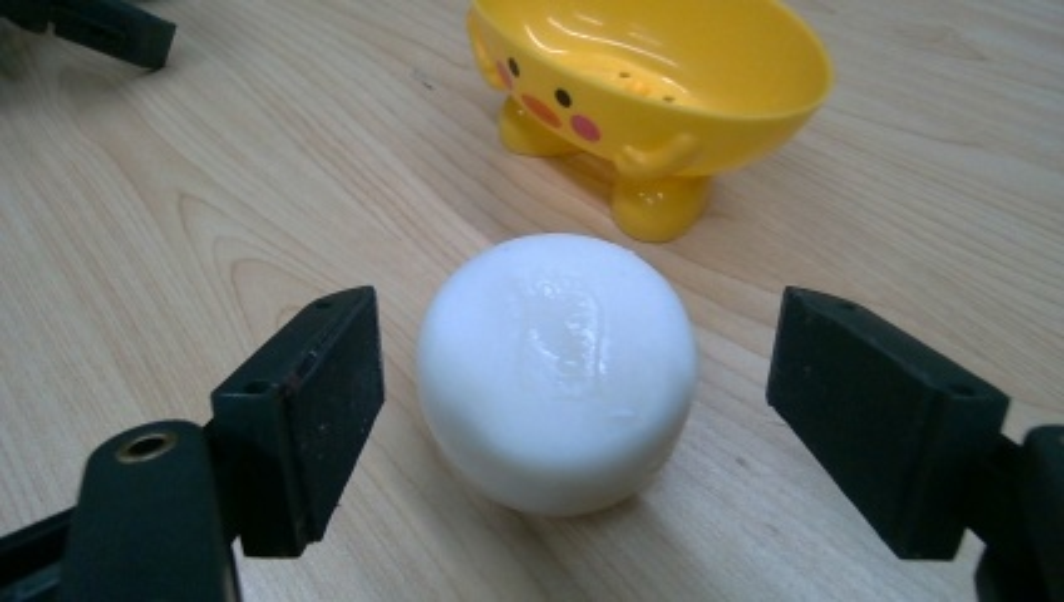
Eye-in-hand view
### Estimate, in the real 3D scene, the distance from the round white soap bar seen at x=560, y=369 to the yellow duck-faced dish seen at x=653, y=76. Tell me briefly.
approx 13.3 centimetres

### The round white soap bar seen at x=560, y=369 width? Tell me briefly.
6.1 centimetres

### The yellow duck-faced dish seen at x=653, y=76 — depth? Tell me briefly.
19.7 centimetres from the camera.

